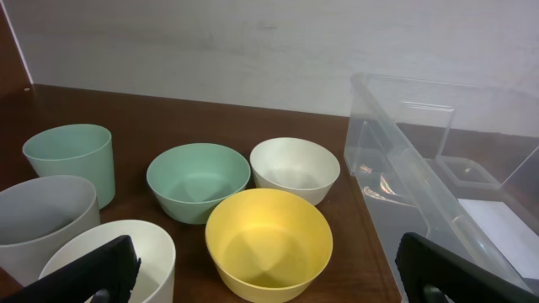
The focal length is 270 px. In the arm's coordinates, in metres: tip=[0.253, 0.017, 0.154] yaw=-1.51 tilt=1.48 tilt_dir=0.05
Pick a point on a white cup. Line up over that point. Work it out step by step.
White cup: pixel (152, 240)
Where the gripper would land: below the image
Offset right in the image ≈ -0.079 m
Offset up in the image ≈ 0.076 m
Image right, in the arm's axes = (cos(yaw), sin(yaw)) = (cos(-1.51), sin(-1.51)) = (0.061, -0.998)
Image up, in the arm's axes = (-sin(yaw), cos(yaw)) = (0.998, 0.061)
Move = offset right × image right + offset up × image up = -0.079 × (0.061, -0.998) + 0.076 × (0.998, 0.061) = (0.071, 0.083) m
Target = tip + move = (0.253, 0.017) + (0.071, 0.083) = (0.324, 0.100) m
Length of the move = √(0.071² + 0.083²) = 0.109 m
Lined up before moving (within 0.02 m)? 0.109 ≥ 0.02, so no
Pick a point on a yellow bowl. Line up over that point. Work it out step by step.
Yellow bowl: pixel (268, 232)
Where the gripper would land: below the image
Offset right in the image ≈ 0.014 m
Offset up in the image ≈ 0.149 m
Image right, in the arm's axes = (cos(yaw), sin(yaw)) = (cos(-1.51), sin(-1.51)) = (0.061, -0.998)
Image up, in the arm's axes = (-sin(yaw), cos(yaw)) = (0.998, 0.061)
Move = offset right × image right + offset up × image up = 0.014 × (0.061, -0.998) + 0.149 × (0.998, 0.061) = (0.150, -0.005) m
Target = tip + move = (0.253, 0.017) + (0.150, -0.005) = (0.403, 0.012) m
Length of the move = √(0.150² + (-0.005)²) = 0.150 m
Lined up before moving (within 0.02 m)? 0.150 ≥ 0.02, so no
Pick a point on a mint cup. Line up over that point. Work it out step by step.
Mint cup: pixel (70, 150)
Where the gripper would land: below the image
Offset right in the image ≈ -0.223 m
Offset up in the image ≈ 0.205 m
Image right, in the arm's axes = (cos(yaw), sin(yaw)) = (cos(-1.51), sin(-1.51)) = (0.061, -0.998)
Image up, in the arm's axes = (-sin(yaw), cos(yaw)) = (0.998, 0.061)
Move = offset right × image right + offset up × image up = -0.223 × (0.061, -0.998) + 0.205 × (0.998, 0.061) = (0.191, 0.235) m
Target = tip + move = (0.253, 0.017) + (0.191, 0.235) = (0.444, 0.252) m
Length of the move = √(0.191² + 0.235²) = 0.303 m
Lined up before moving (within 0.02 m)? 0.303 ≥ 0.02, so no
